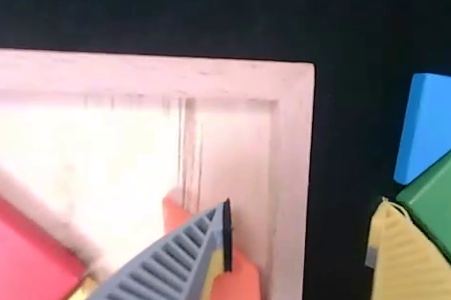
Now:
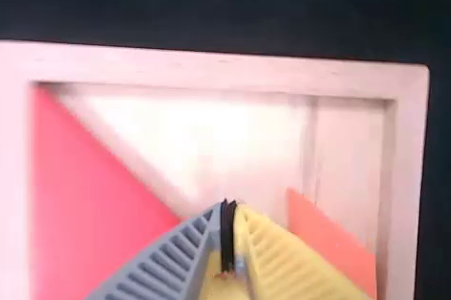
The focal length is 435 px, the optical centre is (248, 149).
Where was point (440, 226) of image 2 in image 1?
[348, 244]
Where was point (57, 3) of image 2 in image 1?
out of view
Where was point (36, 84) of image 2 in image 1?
out of view
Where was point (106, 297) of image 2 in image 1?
on the gripper
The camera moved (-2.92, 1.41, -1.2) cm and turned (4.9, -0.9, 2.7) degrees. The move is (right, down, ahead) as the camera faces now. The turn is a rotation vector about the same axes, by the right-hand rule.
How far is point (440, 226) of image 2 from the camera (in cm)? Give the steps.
Match in image 1: (348, 244)
Lens distortion: small
Without the rotation = (348, 244) rotated by (-4.9, 0.9, -2.7) degrees = (363, 279)
Parallax in x = 363 - 440 = -77 px
Pixels from centre = 363 - 248 = 115 px
Depth = (focal length * move right - pixels from centre * move ahead) / parallax = (435 * (-2.92) - 115 * (-1.2)) / (-77) = (-1270.2 - (-138)) / (-77) = -1132.2 / (-77) = 14.7 cm
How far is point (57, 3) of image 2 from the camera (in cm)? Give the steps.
Match in image 1: out of view, so can't triangulate
Depth by eye ≈ 12.1 cm
